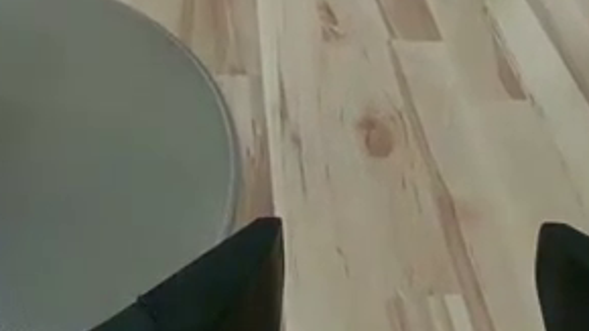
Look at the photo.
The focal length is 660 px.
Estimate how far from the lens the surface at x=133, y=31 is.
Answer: about 45.2 cm
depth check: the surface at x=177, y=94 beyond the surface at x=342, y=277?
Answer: yes
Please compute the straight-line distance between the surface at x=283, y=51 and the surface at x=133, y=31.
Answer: about 10.1 cm
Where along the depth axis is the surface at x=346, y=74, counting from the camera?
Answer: about 44.4 cm
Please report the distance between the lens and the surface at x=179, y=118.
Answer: about 39.5 cm
